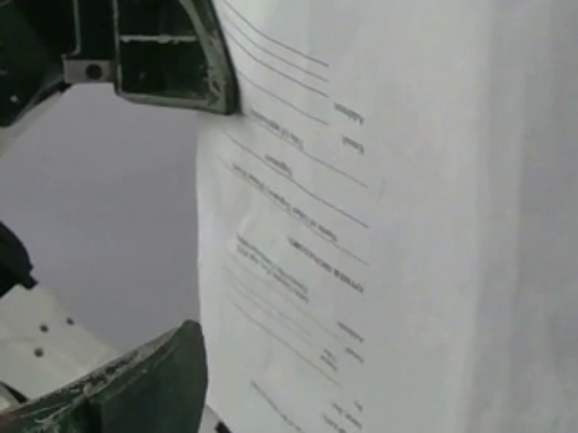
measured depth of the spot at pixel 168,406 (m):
0.132
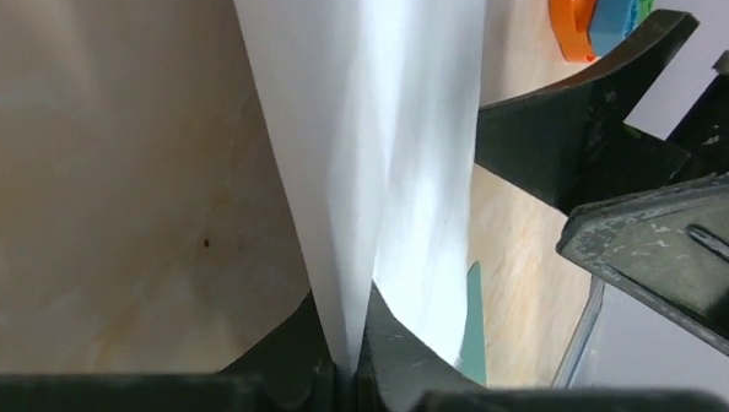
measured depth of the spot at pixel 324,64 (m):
0.125
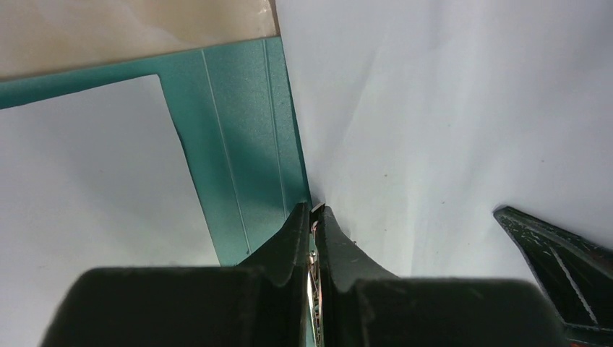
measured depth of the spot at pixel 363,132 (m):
0.143
